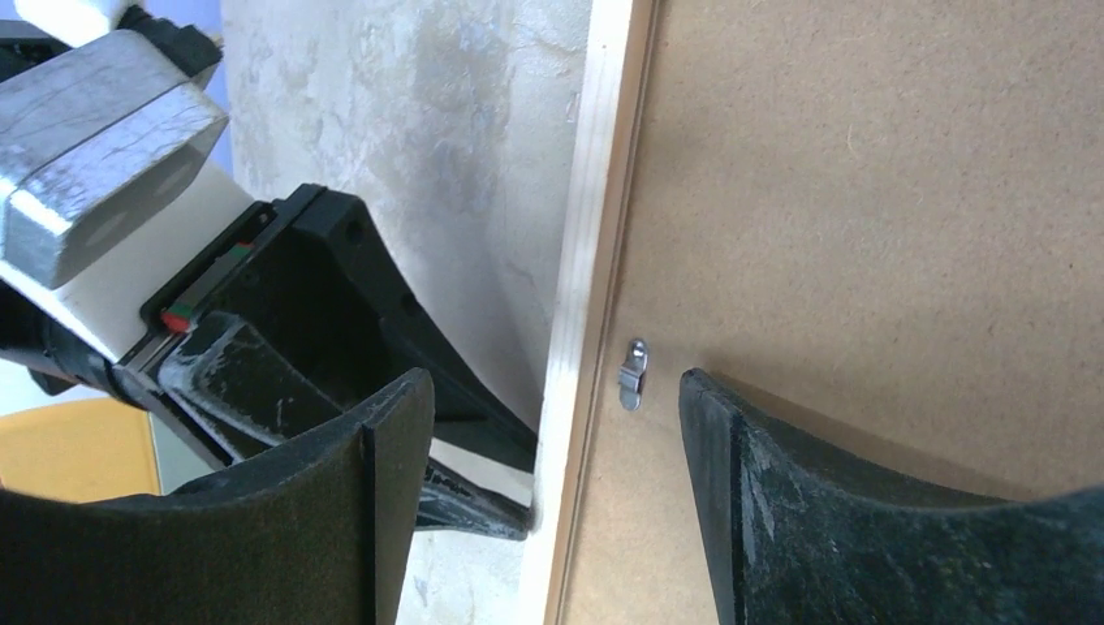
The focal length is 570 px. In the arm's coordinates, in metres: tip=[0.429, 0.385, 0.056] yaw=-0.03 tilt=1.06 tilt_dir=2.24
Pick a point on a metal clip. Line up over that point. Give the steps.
Metal clip: at (630, 378)
Where the gripper would land: (633, 361)
Error right in the image ~ 0.000 m
Error up in the image ~ -0.005 m
Image right, in the arm's axes = (cos(yaw), sin(yaw)) = (cos(-0.03), sin(-0.03)) = (1.000, -0.030)
Image up, in the arm's axes = (-sin(yaw), cos(yaw)) = (0.030, 1.000)
Move = error right * image right + error up * image up = 0.000 * (1.000, -0.030) + (-0.005) * (0.030, 1.000) = (0.000, -0.005) m
Goal = tip + move = (0.429, 0.385) + (0.000, -0.005) = (0.429, 0.380) m
Length of the move = sqrt(0.000**2 + (-0.005)**2) = 0.005 m
Already lined up (within 0.02 m)? 0.005 < 0.02, so yes
